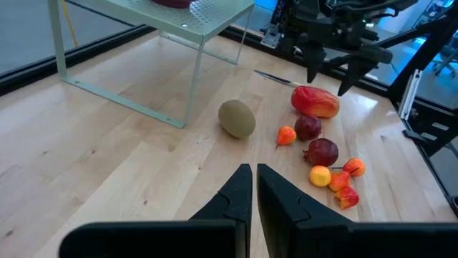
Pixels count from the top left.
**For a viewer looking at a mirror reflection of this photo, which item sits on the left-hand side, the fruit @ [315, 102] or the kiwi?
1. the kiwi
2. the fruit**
2.

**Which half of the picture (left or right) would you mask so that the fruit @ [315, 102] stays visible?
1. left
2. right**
1.

